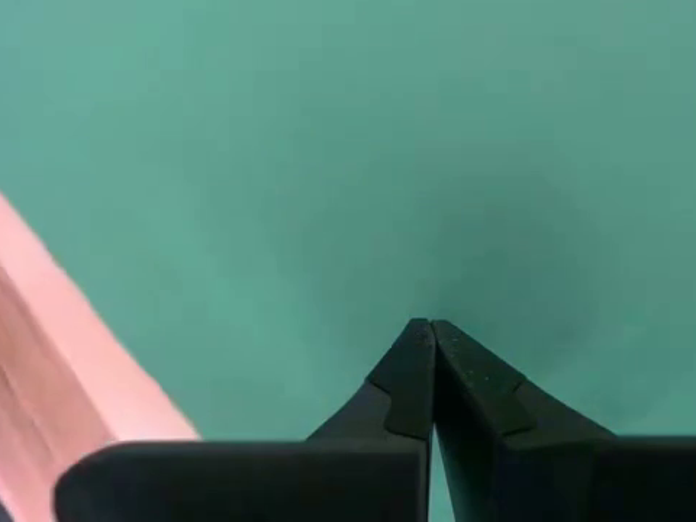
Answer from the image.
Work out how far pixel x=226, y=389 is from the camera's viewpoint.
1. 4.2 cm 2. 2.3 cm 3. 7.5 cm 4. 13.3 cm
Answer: 4
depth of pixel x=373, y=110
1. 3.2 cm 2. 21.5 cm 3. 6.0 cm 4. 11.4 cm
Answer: 4
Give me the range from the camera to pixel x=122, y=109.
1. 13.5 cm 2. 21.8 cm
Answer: 1
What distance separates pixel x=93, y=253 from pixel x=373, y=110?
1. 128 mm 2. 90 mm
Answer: 2
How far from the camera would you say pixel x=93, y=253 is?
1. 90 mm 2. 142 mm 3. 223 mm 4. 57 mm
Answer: 2
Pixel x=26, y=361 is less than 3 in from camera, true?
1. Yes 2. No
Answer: 2
